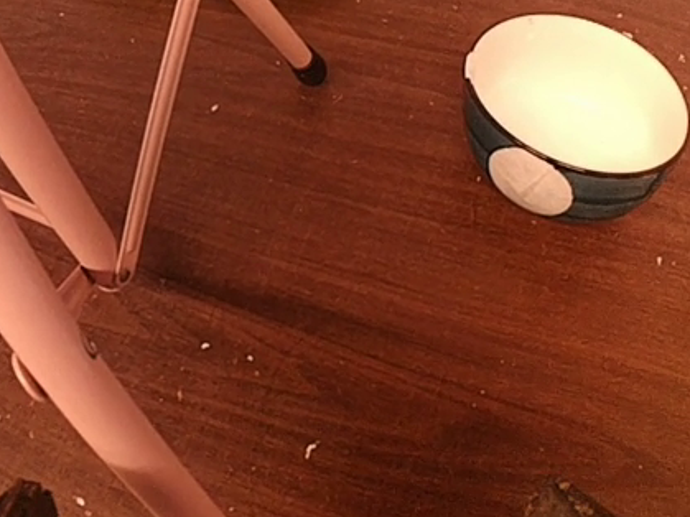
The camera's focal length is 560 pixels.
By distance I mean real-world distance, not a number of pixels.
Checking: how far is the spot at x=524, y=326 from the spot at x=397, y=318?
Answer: 2.3 in
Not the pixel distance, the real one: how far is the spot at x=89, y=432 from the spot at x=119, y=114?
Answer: 10.7 in
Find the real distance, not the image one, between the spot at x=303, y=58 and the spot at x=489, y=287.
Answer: 6.3 in
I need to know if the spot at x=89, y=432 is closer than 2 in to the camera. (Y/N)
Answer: N
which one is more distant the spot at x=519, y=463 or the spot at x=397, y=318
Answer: The spot at x=397, y=318
